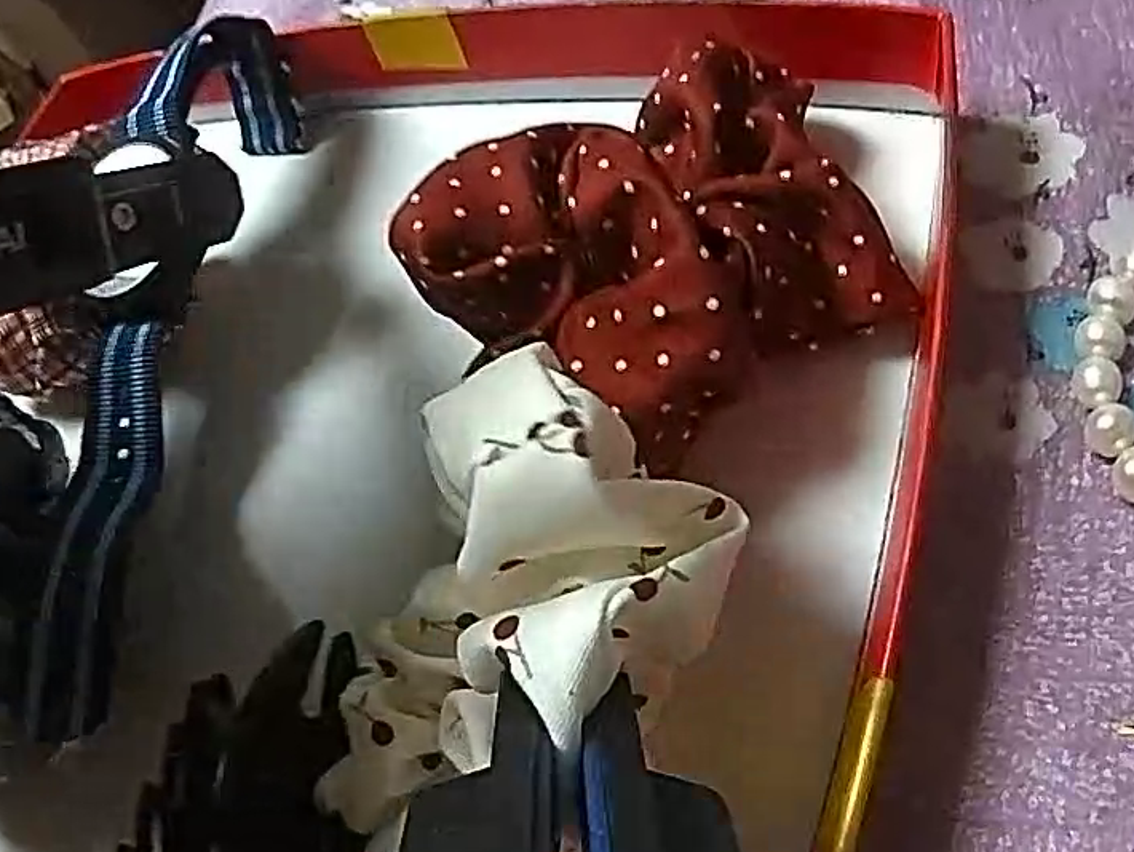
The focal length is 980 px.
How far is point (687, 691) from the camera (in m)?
0.158
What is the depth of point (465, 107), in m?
0.233
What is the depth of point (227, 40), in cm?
22.1
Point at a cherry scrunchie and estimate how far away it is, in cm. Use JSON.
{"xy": [692, 246], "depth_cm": 14.3}
